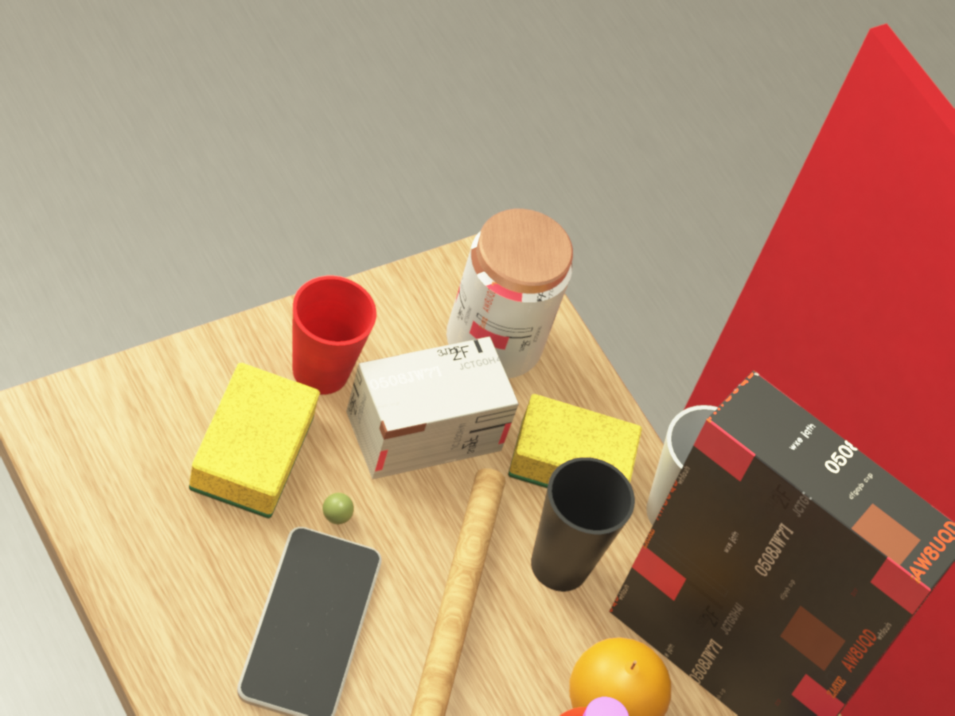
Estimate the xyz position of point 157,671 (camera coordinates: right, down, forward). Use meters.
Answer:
(-0.238, 0.233, 1.604)

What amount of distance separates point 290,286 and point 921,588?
63.96 inches

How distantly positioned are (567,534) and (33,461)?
42.2 centimetres

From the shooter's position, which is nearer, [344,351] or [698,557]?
[698,557]

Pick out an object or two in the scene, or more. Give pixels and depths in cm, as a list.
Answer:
- ball [338, 508]: 168.5 cm
- box [430, 407]: 169.5 cm

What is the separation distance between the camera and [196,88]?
10.200 feet

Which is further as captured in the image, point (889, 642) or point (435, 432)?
point (435, 432)

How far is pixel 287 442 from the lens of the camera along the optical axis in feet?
5.556

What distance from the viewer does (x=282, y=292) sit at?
2934 millimetres

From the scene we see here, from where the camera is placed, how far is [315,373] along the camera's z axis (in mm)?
1739

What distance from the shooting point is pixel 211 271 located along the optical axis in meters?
2.931

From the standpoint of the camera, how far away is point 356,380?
172.2 cm

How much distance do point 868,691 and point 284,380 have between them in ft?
2.986

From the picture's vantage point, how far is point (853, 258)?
6.932 feet

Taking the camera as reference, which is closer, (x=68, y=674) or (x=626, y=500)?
(x=626, y=500)

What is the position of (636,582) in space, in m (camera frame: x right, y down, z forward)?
(0.122, 0.173, 1.654)

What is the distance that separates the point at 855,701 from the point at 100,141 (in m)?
1.335

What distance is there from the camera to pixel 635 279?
3063 mm
